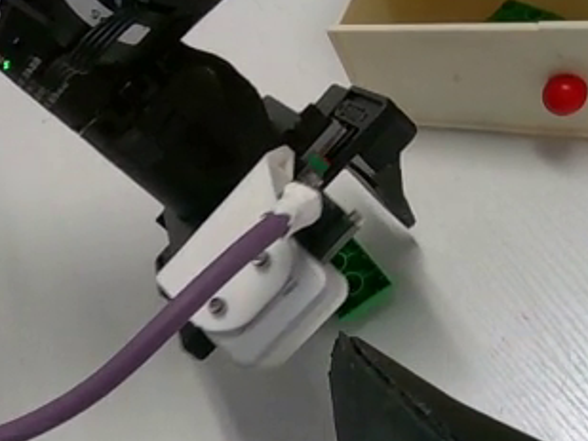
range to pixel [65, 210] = 20.8 in
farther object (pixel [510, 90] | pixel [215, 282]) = pixel [510, 90]
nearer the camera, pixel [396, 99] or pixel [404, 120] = pixel [404, 120]
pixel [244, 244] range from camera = 8.6 in
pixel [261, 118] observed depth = 11.8 in
